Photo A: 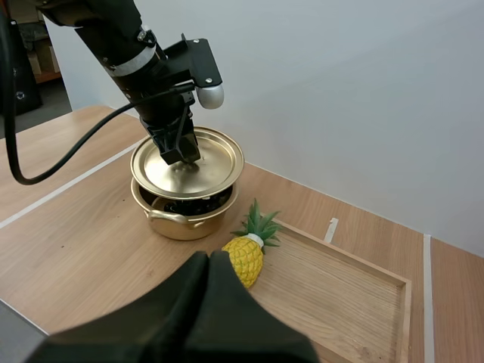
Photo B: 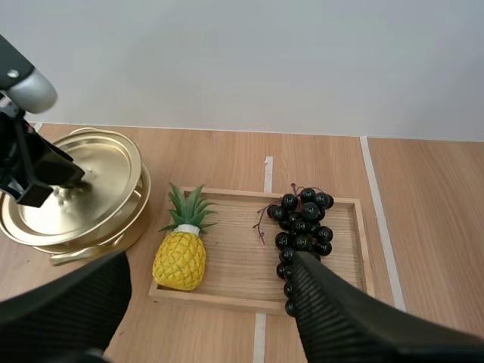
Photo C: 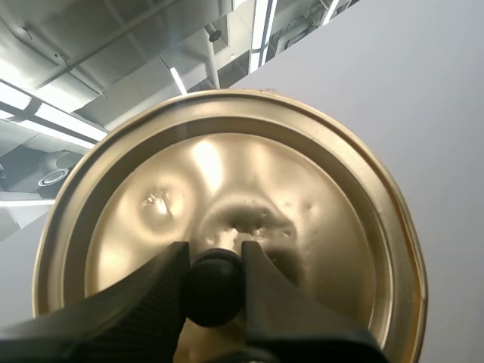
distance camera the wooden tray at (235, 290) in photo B It's 35.8 cm away.
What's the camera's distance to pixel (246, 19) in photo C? Pixel (246, 19) in photo C sits about 96.5 cm away.
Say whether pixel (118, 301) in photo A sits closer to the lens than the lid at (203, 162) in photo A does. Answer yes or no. Yes.
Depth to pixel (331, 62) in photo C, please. Looks like 43.8 cm.
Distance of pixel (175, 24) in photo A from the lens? Maybe 55.1 cm.
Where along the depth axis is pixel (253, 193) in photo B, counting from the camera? It's roughly 42.5 cm from the lens.
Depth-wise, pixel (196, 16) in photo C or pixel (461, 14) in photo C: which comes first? Pixel (461, 14) in photo C is in front.
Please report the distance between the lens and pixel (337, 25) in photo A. Approximately 43.0 cm.
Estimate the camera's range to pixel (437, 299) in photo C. Estimated at 44.5 cm.
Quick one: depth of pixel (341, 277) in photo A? Maybe 43.7 cm.
